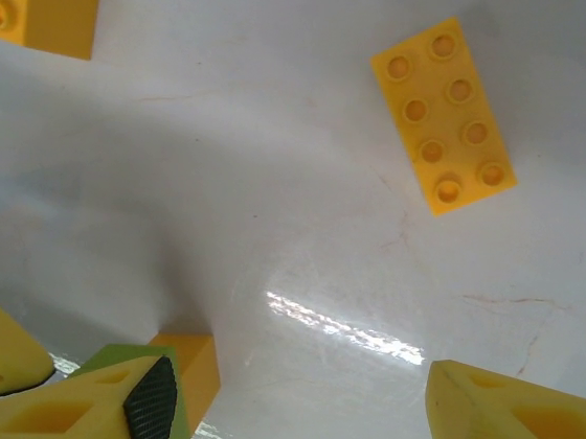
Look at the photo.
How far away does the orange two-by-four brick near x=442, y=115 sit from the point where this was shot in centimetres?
14.7 centimeters.
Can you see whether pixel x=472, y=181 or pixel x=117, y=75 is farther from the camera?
Pixel x=117, y=75.
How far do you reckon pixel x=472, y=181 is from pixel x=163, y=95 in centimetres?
13.5 centimeters.
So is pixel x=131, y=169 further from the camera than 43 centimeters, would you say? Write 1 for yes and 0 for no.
0
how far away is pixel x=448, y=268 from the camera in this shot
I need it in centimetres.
17.8 centimeters.
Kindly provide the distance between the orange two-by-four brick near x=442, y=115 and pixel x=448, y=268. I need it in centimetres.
6.8 centimeters.
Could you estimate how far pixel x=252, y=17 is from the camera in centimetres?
17.1 centimeters.
